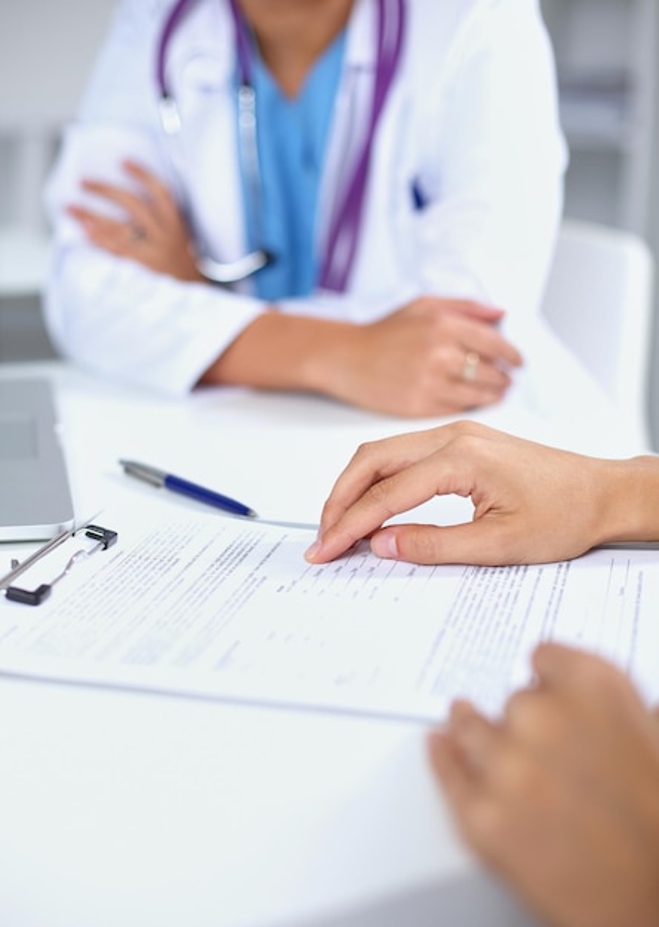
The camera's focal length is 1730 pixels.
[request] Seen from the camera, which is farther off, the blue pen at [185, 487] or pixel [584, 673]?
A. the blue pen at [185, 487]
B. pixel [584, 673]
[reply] A
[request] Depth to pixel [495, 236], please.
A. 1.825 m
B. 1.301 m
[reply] A
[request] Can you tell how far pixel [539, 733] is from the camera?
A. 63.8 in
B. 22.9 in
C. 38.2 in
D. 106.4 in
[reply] C
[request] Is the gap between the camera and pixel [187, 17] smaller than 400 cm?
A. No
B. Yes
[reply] B
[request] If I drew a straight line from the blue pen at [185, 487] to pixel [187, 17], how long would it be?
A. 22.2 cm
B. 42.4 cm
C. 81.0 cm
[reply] C
